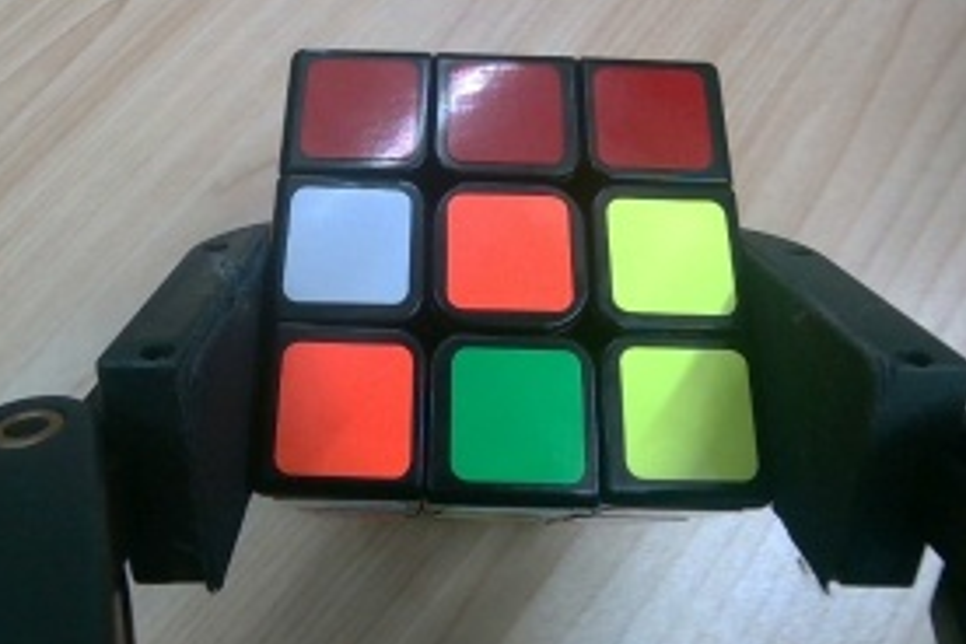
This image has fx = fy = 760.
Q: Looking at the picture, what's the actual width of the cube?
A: About 5.7 centimetres.
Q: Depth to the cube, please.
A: About 9.3 centimetres.
